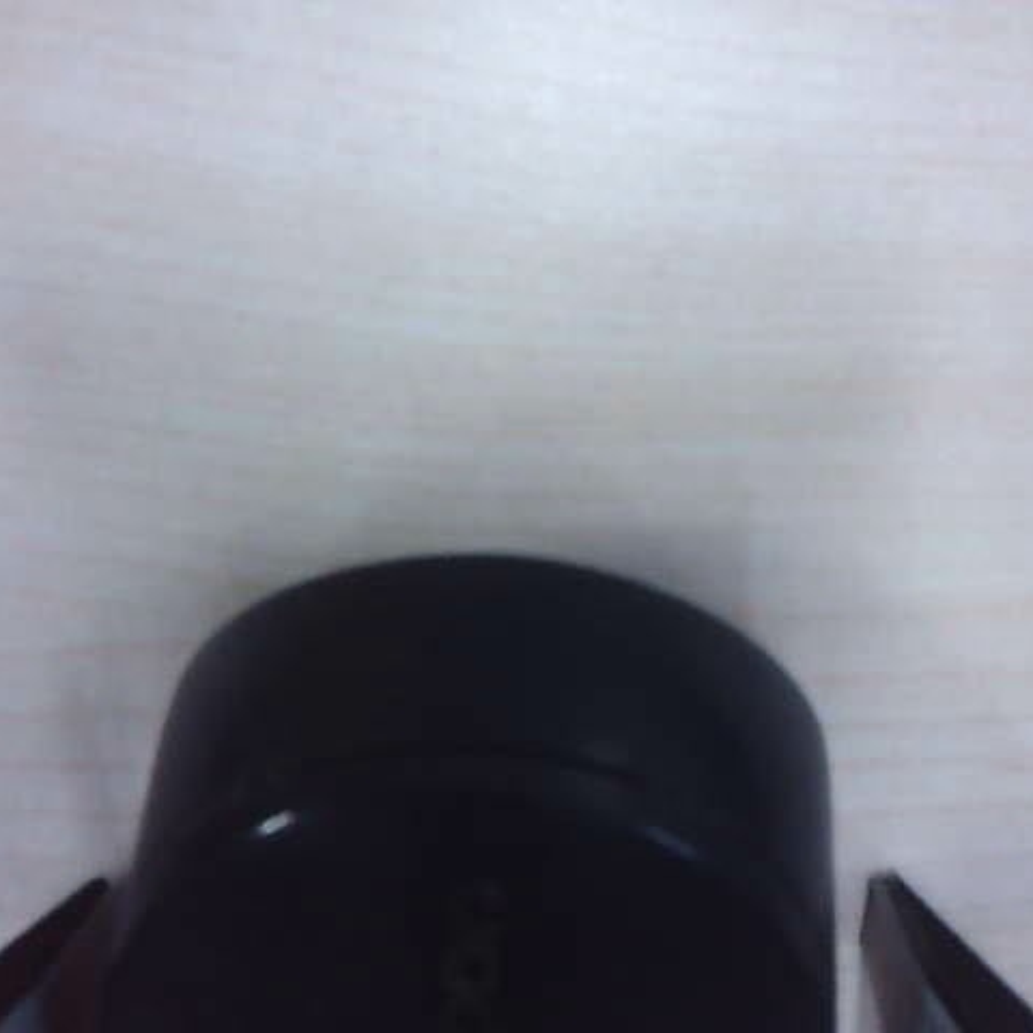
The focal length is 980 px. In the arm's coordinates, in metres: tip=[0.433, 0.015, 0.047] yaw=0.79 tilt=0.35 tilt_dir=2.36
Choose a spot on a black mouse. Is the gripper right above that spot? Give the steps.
Black mouse: at (491, 795)
Going straight down, the gripper lands at: (508, 839)
Error right in the picture ≈ 0.002 m
Error up in the picture ≈ 0.022 m
Picture right, in the arm's axes = (cos(yaw), sin(yaw)) = (cos(0.79), sin(0.79)) = (0.704, 0.710)
Picture up, in the arm's axes = (-sin(yaw), cos(yaw)) = (-0.710, 0.704)
Move = error right · picture right + error up · picture up = 0.002 · (0.704, 0.710) + 0.022 · (-0.710, 0.704) = (-0.014, 0.017) m
Target = tip + move = (0.433, 0.015) + (-0.014, 0.017) = (0.419, 0.032) m
Length of the move = √((-0.014)² + 0.017²) = 0.022 m
Lined up (within 0.02 m)? 0.022 ≥ 0.02, so no
